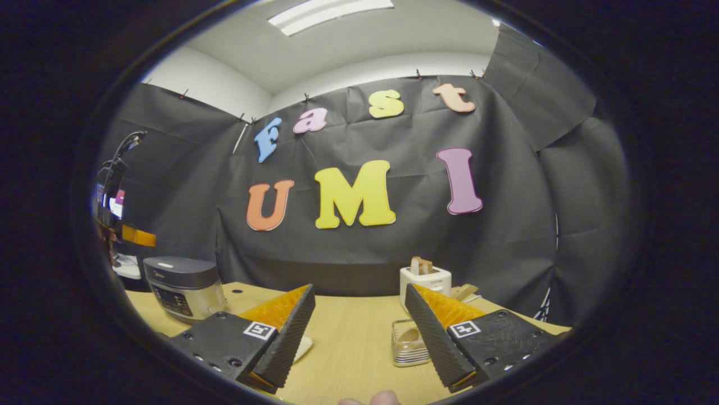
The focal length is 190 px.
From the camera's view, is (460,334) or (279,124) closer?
(460,334)

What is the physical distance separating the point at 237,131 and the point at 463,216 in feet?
5.350

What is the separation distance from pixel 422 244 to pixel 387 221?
17.0cm

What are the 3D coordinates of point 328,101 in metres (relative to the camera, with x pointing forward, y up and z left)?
(0.995, 0.892, 0.190)

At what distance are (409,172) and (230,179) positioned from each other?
1.145m

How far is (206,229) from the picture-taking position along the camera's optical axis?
0.884 meters

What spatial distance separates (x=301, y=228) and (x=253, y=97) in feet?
7.437

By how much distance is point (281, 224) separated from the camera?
2.817ft

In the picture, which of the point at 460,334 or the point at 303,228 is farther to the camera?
the point at 303,228

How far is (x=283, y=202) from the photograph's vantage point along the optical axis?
88.7 centimetres

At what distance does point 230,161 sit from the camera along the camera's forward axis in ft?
3.450

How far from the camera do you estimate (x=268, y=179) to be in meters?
0.958

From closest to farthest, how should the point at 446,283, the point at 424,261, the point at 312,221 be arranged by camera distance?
the point at 446,283, the point at 424,261, the point at 312,221

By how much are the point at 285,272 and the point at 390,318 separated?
1.816 feet

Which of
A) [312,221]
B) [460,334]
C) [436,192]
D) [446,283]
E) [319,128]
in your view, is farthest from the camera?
[319,128]

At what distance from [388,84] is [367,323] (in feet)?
4.649

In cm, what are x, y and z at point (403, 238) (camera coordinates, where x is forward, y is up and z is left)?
(69.4, -8.5, -18.1)

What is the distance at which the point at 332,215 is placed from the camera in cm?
79.6

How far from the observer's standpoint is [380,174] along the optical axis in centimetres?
76.5

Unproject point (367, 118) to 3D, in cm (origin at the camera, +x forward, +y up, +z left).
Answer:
(86.8, 61.9, -6.0)

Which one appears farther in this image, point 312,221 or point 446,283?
point 312,221

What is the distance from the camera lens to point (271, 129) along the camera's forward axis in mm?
1070

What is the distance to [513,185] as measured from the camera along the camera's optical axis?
1.868 ft
